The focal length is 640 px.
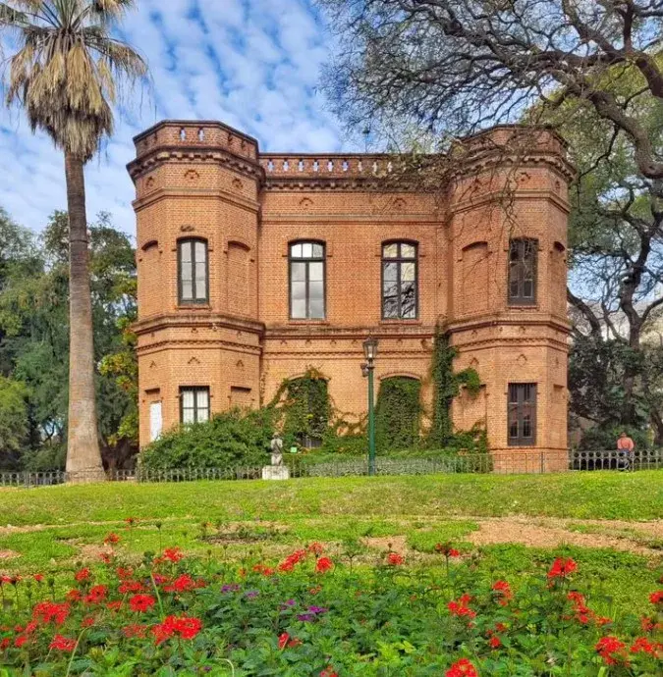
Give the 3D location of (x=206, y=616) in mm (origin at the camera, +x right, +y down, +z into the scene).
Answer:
(-687, 1533, 3547)

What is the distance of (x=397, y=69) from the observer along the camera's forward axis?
7418mm

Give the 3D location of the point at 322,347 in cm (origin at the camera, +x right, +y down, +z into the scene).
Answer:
(-28, 29, 2033)

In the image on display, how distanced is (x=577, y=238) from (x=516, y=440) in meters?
10.2

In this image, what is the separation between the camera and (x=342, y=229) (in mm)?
20750

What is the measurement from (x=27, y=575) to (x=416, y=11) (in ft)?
23.3

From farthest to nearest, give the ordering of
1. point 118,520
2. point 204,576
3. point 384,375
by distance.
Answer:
point 384,375, point 118,520, point 204,576

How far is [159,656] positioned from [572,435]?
25896mm

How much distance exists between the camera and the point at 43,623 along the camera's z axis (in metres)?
3.06

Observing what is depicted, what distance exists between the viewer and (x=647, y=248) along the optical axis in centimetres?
2416

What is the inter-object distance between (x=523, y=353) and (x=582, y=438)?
750cm

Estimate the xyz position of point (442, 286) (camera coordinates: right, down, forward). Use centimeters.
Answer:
(356, -168, 2064)

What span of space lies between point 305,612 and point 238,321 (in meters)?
16.0

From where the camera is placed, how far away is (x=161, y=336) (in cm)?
1878

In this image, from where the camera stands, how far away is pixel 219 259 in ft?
62.0

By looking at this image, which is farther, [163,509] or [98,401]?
[98,401]

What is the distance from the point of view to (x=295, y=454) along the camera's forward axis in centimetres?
1859

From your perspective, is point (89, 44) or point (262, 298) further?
point (262, 298)

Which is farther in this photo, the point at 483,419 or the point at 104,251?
the point at 104,251

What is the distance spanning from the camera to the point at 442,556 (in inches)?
267

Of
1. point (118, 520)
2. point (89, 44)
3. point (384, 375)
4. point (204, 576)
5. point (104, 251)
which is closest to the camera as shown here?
point (204, 576)

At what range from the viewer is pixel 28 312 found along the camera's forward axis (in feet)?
81.8

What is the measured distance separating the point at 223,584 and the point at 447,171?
621cm
